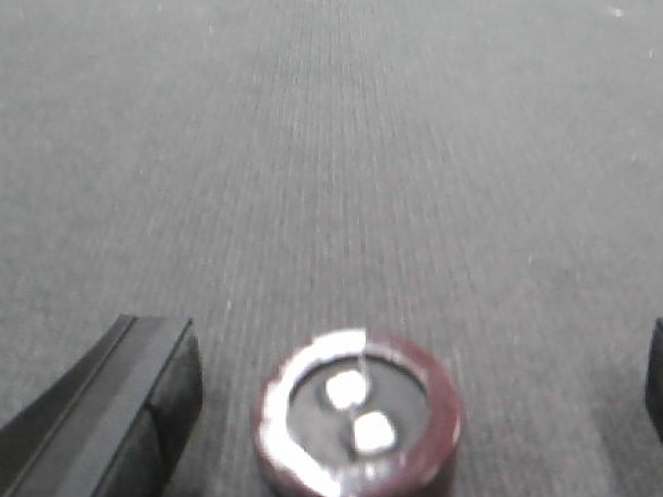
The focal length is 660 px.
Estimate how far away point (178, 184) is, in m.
0.208
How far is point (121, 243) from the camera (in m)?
0.181
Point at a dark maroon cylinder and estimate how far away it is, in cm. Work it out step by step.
Pixel: (358, 423)
Edges: (253, 427), (461, 427)
Size in the image = 461 - 253 = 208 px
Real size ≈ 2.9 cm
Distance from the camera = focal length × real size / size in the image = 660 × 2.9 / 208 = 9.2 cm
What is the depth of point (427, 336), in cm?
16.6
